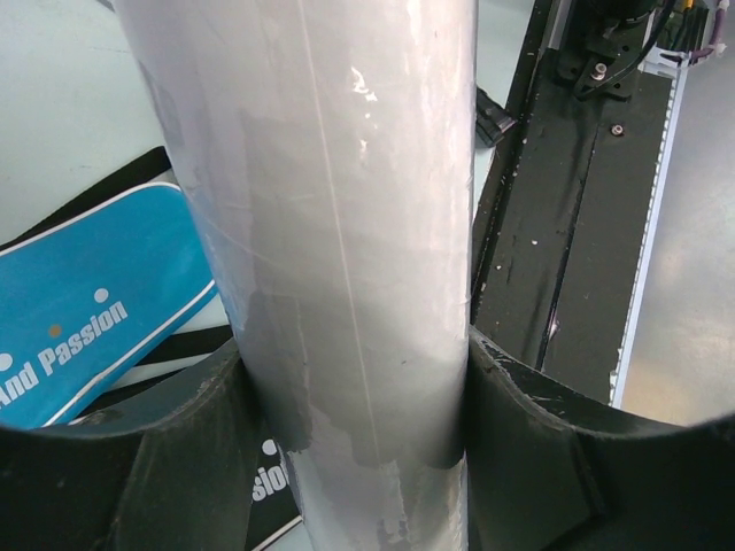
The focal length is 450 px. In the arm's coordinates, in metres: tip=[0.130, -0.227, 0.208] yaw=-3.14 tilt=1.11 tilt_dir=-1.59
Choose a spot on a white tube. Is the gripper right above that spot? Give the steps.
White tube: at (317, 117)
Going straight down, the gripper lands at: (365, 332)
Error right in the image ≈ -0.010 m
Error up in the image ≈ 0.024 m
Image right, in the arm's axes = (cos(yaw), sin(yaw)) = (cos(-3.14), sin(-3.14)) = (-1.000, -0.002)
Image up, in the arm's axes = (-sin(yaw), cos(yaw)) = (0.002, -1.000)
Move = error right × image right + error up × image up = -0.010 × (-1.000, -0.002) + 0.024 × (0.002, -1.000) = (0.010, -0.024) m
New position = tip + move = (0.130, -0.227) + (0.010, -0.024) = (0.140, -0.251) m
Length of the move = √(0.010² + (-0.024)²) = 0.026 m
Lined up (within 0.02 m)? 0.026 ≥ 0.02, so no
